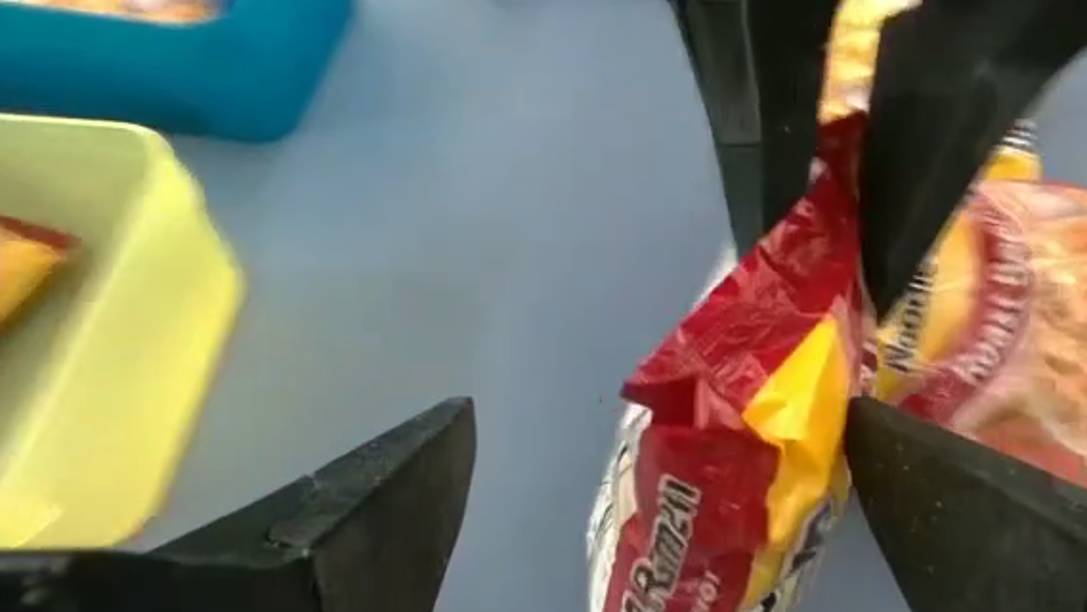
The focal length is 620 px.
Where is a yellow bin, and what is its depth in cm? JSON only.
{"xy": [107, 350], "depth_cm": 16.8}
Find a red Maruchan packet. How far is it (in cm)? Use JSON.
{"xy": [723, 494], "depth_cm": 8.6}
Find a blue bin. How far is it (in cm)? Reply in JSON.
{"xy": [216, 79], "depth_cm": 23.6}
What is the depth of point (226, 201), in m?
0.257
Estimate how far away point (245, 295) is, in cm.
23.8
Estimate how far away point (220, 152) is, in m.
0.269
